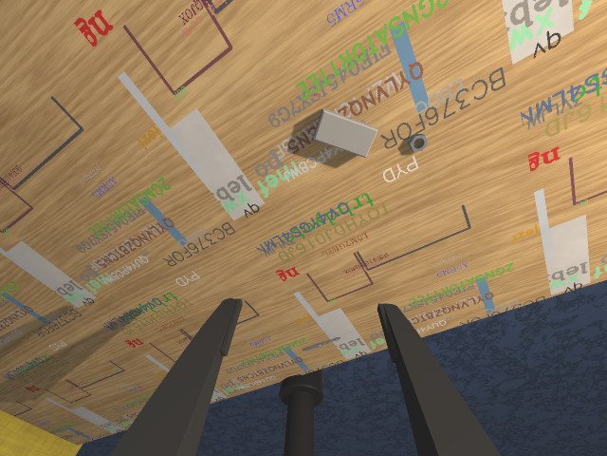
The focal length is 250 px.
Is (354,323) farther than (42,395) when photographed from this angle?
No

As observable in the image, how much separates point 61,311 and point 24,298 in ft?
0.185

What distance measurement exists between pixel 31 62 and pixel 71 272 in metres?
0.279

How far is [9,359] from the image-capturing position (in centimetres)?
50.3

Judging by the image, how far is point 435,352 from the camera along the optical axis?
1400 mm

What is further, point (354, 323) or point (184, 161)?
point (354, 323)

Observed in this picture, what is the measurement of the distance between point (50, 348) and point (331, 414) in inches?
71.38

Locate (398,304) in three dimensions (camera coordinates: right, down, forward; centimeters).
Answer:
(14.8, 11.9, 39.3)

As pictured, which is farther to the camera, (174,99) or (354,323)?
(354,323)

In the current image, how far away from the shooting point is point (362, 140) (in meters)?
0.251

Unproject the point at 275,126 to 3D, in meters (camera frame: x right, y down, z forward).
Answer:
(-0.030, -0.108, 0.271)

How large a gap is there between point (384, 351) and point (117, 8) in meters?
1.604

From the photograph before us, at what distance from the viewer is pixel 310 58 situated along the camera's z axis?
0.786 ft

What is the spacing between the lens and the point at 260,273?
14.63 inches

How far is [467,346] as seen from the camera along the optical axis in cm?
136.3

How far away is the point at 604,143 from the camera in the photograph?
0.268 metres

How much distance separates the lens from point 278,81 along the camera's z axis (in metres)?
0.250
